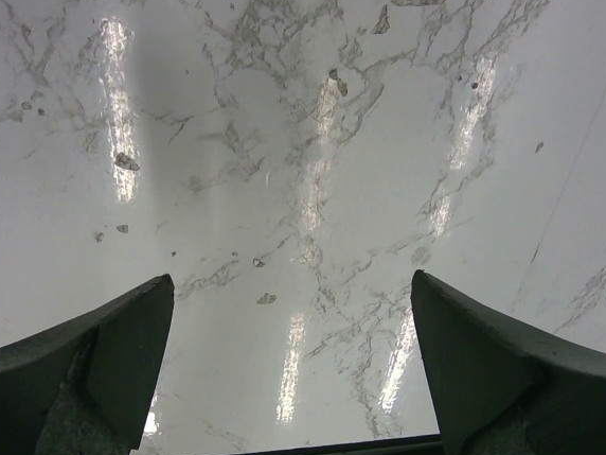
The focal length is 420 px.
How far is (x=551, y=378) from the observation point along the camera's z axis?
6.9 cm

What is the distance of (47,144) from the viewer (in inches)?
6.87

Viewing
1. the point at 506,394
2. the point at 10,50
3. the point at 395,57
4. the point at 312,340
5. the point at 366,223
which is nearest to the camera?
the point at 506,394

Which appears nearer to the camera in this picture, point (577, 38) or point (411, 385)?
point (577, 38)

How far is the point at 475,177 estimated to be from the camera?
22.7 cm

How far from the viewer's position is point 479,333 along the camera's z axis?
0.10 meters

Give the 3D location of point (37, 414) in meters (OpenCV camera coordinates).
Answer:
(-0.046, 0.032, 0.070)

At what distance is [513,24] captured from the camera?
0.631 ft

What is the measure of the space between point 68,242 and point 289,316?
124 mm

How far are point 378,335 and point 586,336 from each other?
0.563 feet

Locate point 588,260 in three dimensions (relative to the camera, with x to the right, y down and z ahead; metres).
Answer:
(0.188, 0.022, 0.275)

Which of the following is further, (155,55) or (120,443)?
(155,55)

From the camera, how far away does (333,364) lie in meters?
0.27

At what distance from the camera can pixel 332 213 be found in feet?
0.72

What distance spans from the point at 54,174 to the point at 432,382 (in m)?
0.17

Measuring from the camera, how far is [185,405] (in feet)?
0.86

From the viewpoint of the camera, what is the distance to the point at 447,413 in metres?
0.12

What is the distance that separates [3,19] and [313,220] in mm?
153

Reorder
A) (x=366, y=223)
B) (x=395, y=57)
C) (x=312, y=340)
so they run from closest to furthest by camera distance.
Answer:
(x=395, y=57)
(x=366, y=223)
(x=312, y=340)

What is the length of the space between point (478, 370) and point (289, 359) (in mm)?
180

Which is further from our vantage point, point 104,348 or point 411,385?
point 411,385

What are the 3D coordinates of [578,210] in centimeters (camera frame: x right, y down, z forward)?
(16.7, -1.0, 25.2)

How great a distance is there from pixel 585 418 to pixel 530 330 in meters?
0.04
